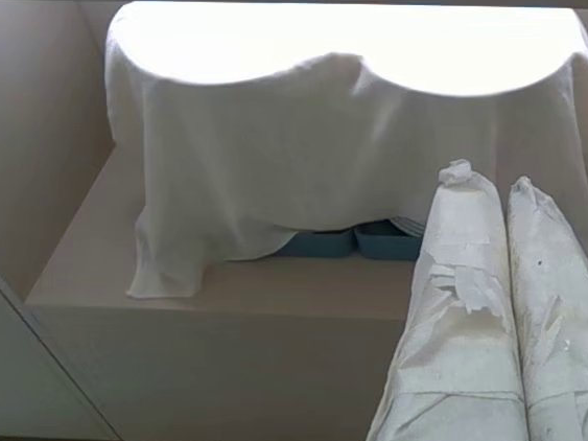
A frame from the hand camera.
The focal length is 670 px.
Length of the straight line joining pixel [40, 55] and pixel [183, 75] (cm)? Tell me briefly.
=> Somewhere around 26.4 cm.
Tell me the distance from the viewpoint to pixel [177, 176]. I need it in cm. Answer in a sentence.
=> Pixel [177, 176] sits about 78.3 cm away.
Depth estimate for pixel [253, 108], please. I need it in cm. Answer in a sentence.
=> It's about 71.6 cm away.
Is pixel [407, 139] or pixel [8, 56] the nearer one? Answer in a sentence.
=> Pixel [407, 139] is nearer the lens.
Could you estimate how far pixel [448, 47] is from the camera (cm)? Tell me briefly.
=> 66.7 cm or so.
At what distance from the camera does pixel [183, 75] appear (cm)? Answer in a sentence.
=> The camera is 72.2 cm from pixel [183, 75].
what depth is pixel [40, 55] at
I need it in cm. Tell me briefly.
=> Close to 90.0 cm.
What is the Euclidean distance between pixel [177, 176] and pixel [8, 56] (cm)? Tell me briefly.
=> Approximately 24.0 cm.
